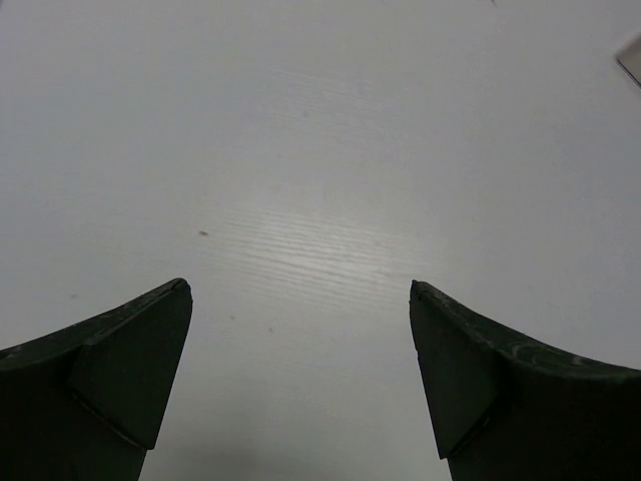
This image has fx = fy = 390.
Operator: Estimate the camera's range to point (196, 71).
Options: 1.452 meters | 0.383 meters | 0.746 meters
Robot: 0.383 meters
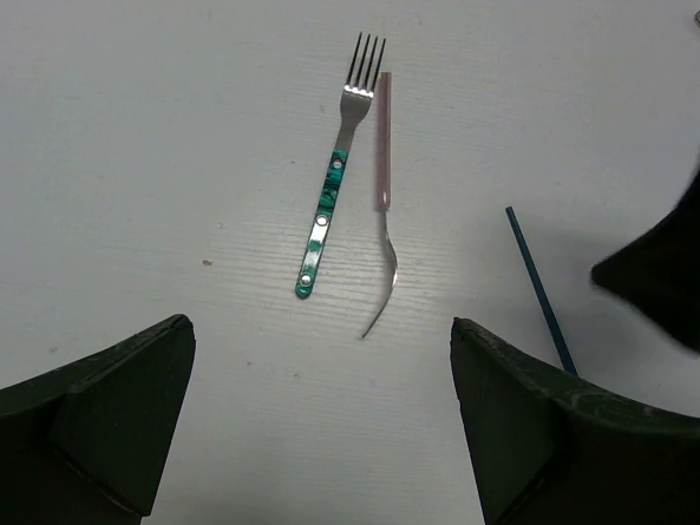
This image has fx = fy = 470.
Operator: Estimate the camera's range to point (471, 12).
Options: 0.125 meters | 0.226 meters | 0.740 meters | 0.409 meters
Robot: 0.409 meters
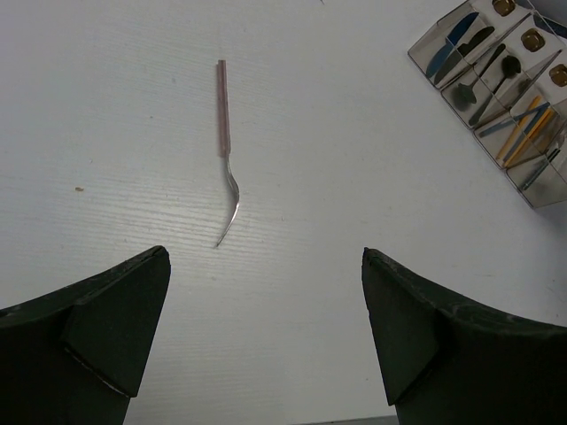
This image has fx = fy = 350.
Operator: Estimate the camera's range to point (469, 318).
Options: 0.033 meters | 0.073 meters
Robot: 0.073 meters
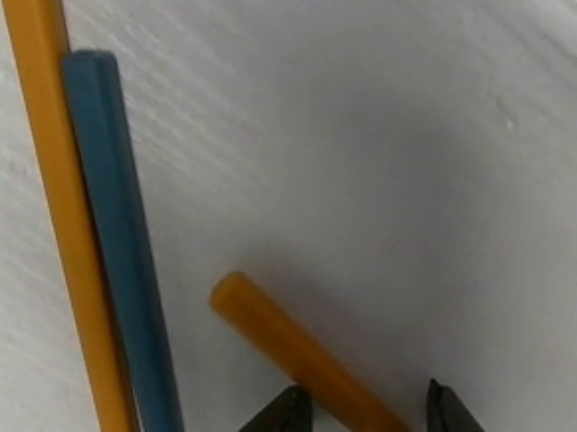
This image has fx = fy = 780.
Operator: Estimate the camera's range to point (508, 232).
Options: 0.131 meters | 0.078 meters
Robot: 0.131 meters
